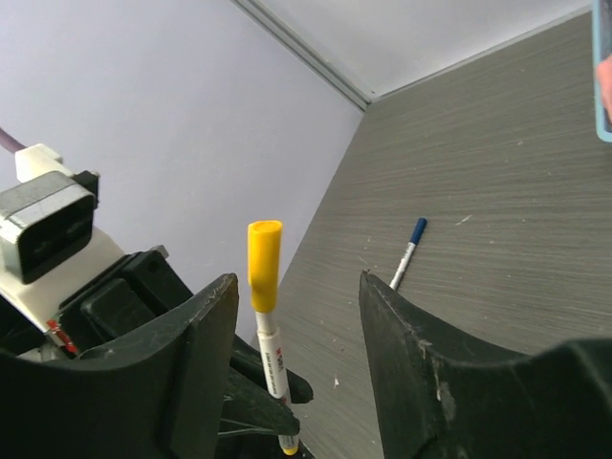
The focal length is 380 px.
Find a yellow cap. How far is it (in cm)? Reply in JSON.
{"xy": [264, 233], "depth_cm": 13.9}
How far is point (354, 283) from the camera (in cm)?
63.5
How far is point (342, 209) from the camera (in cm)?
79.3
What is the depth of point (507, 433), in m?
0.048
